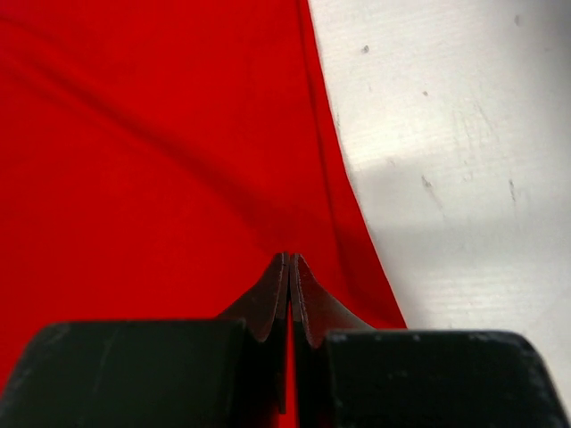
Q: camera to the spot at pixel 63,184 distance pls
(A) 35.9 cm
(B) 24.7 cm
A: B
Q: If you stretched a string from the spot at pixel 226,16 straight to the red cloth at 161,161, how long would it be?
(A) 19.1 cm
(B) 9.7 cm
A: B
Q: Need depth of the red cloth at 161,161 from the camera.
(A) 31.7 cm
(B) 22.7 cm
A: B
